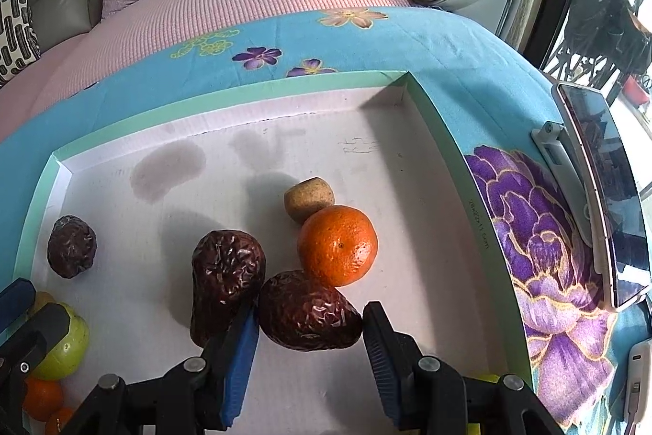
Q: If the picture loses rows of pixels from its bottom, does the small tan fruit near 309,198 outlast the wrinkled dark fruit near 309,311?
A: Yes
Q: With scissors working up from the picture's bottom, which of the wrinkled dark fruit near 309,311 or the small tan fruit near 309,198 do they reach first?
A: The wrinkled dark fruit
